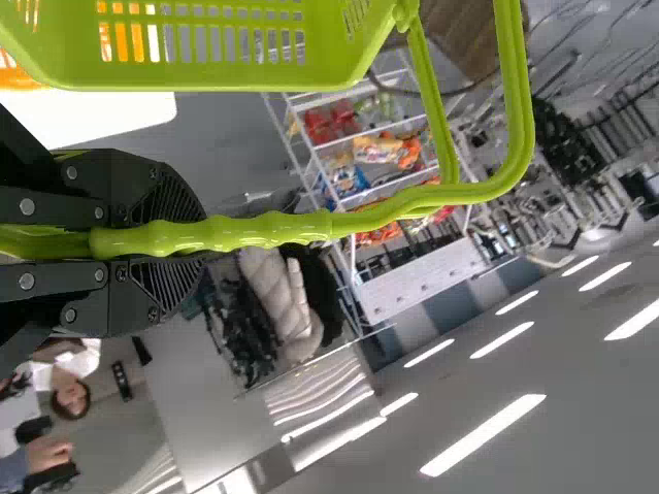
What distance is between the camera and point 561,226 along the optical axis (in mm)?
3577

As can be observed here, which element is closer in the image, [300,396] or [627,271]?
[300,396]

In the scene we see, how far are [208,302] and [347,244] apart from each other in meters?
2.452

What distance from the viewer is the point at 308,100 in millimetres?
1997

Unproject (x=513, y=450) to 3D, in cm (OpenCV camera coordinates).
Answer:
(133.8, 148.4, 294.5)

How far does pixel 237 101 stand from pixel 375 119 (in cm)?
84.0

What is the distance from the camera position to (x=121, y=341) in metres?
3.681

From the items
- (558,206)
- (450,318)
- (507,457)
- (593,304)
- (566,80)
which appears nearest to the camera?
(507,457)

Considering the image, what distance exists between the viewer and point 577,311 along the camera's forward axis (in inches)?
230.50

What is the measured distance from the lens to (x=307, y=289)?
3709mm

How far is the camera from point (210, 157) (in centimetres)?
280.1

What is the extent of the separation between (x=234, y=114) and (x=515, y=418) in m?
3.224

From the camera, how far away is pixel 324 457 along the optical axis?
407.5cm

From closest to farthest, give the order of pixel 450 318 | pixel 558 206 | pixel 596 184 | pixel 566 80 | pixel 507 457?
pixel 507 457, pixel 558 206, pixel 596 184, pixel 566 80, pixel 450 318

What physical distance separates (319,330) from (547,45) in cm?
323.9

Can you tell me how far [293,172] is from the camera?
11.109 feet

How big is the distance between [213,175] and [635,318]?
4.566 metres

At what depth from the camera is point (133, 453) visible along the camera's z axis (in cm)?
348.1

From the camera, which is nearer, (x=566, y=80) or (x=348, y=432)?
(x=348, y=432)

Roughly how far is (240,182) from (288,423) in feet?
7.455

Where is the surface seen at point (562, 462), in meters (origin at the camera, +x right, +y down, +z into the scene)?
(1.452, 1.345, 2.515)

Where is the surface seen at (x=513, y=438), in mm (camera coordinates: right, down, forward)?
(1417, 1484, 3119)

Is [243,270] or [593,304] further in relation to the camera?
[593,304]
